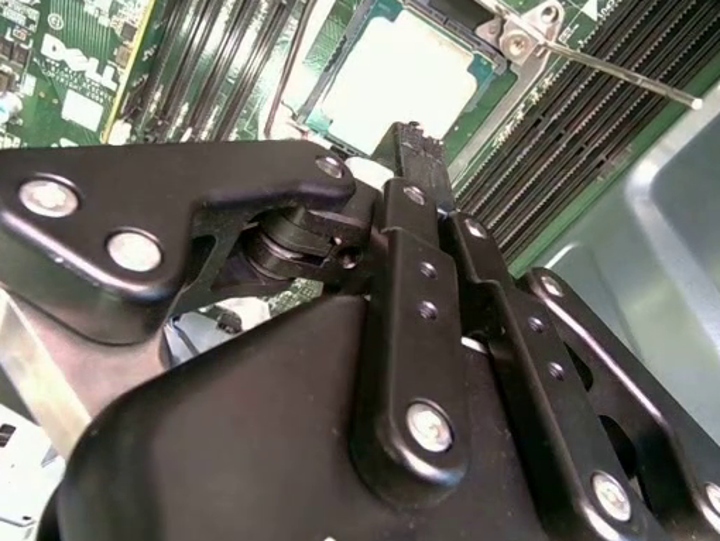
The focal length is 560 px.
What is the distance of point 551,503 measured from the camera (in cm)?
7.3

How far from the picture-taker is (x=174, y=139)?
0.681ft

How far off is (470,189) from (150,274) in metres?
0.167

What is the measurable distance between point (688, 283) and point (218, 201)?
0.147 metres

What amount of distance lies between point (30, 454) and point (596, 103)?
277 millimetres

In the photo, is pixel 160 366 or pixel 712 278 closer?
pixel 160 366

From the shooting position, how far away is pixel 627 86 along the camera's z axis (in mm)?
191

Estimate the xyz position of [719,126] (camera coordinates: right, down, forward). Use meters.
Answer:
(0.125, -0.050, 0.189)

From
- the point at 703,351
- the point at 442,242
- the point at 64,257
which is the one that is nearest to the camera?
the point at 64,257

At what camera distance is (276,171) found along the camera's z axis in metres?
0.107

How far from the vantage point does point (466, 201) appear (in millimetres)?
223

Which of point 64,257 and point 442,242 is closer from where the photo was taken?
point 64,257

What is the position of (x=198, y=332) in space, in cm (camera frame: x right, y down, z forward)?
(-8.6, 3.3, 30.1)

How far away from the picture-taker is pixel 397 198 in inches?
4.98

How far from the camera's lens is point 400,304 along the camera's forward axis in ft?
0.286

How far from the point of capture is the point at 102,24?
188 millimetres

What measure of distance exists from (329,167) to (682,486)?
0.087 m

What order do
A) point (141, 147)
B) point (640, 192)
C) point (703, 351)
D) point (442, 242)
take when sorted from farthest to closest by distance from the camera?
point (640, 192)
point (703, 351)
point (442, 242)
point (141, 147)

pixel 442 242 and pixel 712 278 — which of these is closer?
pixel 442 242

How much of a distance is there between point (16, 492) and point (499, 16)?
0.267 meters

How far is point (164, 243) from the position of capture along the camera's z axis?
0.254 feet

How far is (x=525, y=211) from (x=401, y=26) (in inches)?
3.55

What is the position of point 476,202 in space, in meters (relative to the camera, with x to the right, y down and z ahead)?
(0.047, -0.027, 0.223)
